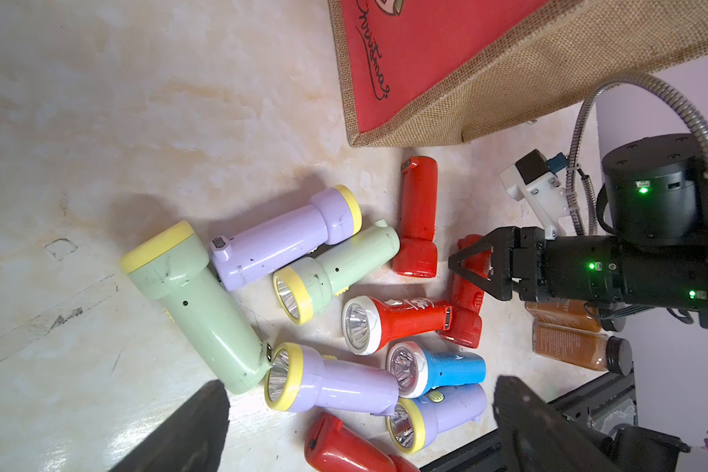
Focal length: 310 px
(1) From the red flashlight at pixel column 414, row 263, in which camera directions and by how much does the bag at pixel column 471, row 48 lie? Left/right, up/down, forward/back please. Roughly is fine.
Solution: 18 millimeters to the right, 142 millimeters up, 103 millimeters back.
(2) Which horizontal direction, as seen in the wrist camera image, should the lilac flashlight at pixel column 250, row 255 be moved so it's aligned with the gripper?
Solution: Right.
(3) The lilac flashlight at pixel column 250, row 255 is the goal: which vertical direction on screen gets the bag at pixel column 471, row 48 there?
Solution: Down.
